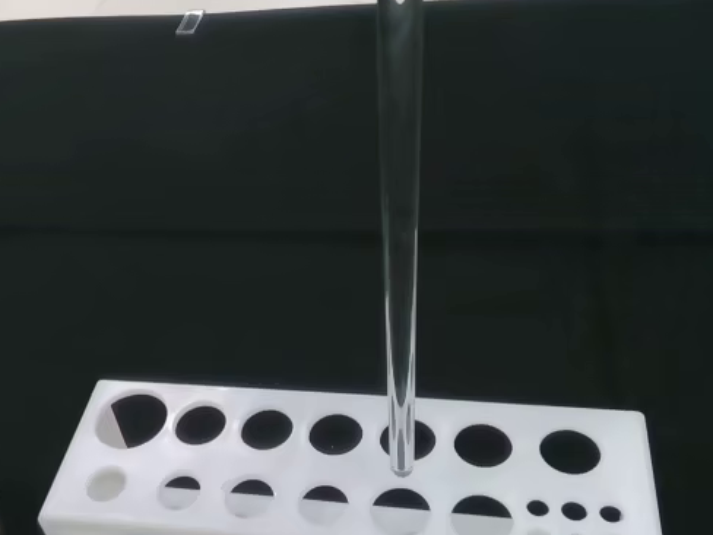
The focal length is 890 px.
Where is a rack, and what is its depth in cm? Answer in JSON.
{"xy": [609, 443], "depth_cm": 33.2}
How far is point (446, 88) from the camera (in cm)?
71.5
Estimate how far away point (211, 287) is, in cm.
56.8
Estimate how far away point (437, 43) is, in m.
0.774
